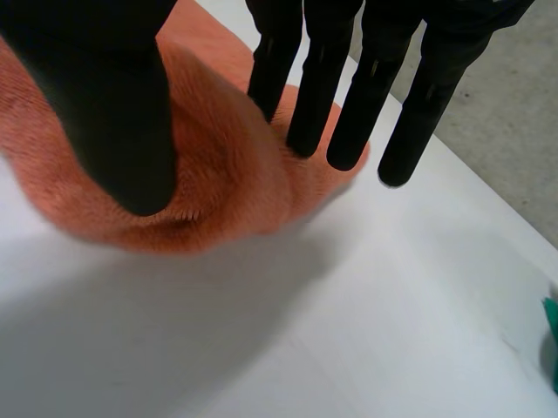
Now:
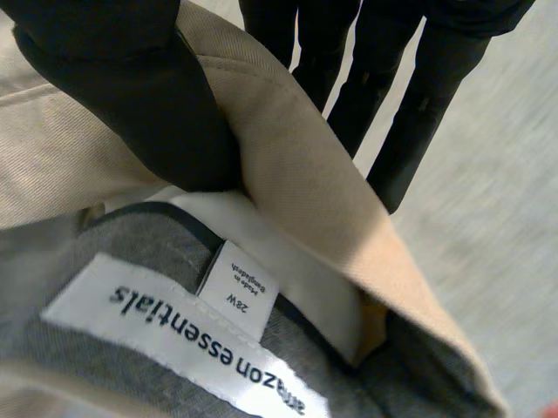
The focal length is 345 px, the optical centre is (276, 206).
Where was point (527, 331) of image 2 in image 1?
out of view
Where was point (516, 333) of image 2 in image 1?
out of view
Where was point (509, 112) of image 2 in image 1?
out of view
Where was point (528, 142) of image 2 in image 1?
out of view
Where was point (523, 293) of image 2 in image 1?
out of view
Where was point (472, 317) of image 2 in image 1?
out of view
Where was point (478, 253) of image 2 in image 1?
out of view
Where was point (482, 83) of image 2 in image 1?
out of view
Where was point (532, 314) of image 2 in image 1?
out of view
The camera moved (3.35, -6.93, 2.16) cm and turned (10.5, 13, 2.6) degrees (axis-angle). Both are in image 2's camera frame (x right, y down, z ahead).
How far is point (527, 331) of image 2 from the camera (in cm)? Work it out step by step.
Same point in image 1: out of view, so can't triangulate
Depth: about 52.8 cm
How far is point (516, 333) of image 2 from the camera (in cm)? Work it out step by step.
Same point in image 1: out of view, so can't triangulate
Depth: about 53.5 cm
